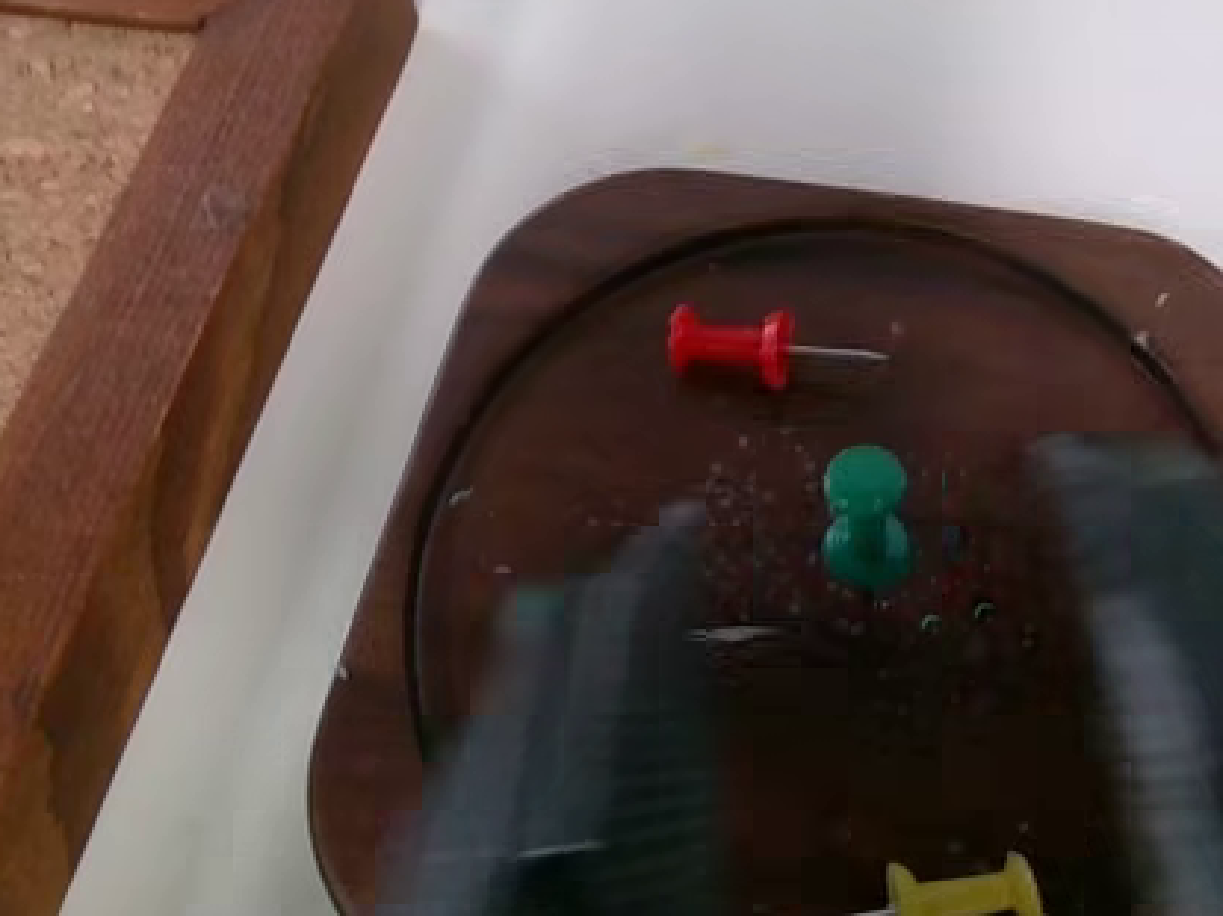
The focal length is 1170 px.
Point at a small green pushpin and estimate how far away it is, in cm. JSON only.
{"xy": [867, 545], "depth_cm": 12.7}
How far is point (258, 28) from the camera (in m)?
0.16
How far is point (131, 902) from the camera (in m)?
0.13
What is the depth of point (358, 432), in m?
0.15
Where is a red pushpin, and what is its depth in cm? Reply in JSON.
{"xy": [763, 347], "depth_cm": 13.8}
